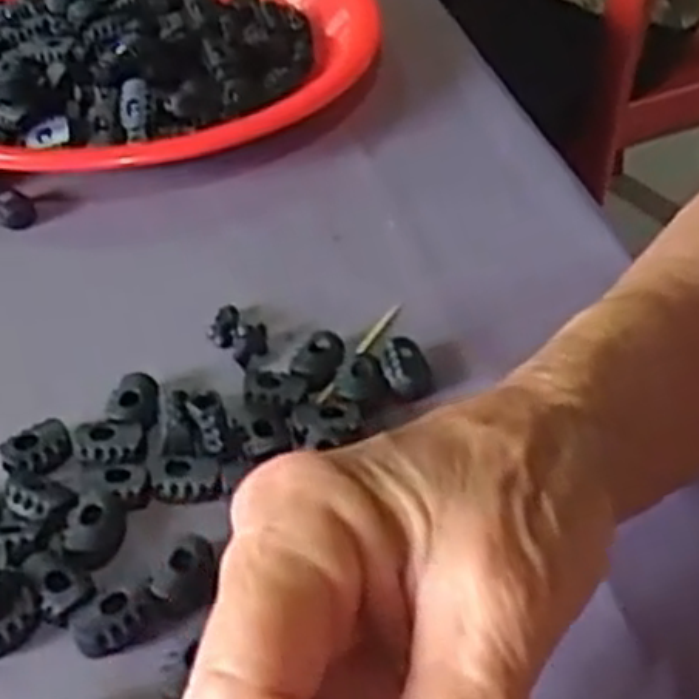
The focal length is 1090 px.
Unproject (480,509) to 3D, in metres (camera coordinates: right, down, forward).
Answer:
(0.025, 0.030, 0.208)

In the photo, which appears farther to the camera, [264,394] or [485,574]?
[264,394]

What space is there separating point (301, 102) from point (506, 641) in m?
0.319

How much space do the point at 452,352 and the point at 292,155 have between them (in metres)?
0.135

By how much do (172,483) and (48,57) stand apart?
0.744 feet

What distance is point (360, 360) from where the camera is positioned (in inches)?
14.45

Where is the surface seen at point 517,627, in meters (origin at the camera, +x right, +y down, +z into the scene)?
(0.029, 0.049, 0.194)

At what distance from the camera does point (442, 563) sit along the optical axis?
20.0cm

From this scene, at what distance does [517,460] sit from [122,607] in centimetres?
13.3

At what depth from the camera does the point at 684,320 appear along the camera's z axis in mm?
288

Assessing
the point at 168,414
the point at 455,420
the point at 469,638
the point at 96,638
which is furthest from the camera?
the point at 168,414

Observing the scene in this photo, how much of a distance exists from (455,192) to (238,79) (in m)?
0.109

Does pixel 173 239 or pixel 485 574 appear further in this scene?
pixel 173 239

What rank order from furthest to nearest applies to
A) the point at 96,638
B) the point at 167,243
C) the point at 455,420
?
the point at 167,243, the point at 96,638, the point at 455,420

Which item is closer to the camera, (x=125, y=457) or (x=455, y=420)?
(x=455, y=420)

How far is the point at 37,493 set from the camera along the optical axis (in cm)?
32.0

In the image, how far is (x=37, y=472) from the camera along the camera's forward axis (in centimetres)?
33.6

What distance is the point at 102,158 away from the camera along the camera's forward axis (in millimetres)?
431

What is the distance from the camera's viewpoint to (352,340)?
0.383m

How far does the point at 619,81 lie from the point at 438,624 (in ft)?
2.268

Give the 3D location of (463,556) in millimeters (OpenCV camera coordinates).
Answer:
(21, 38, 201)

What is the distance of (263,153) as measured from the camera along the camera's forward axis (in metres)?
0.462

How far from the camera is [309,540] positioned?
0.197 metres
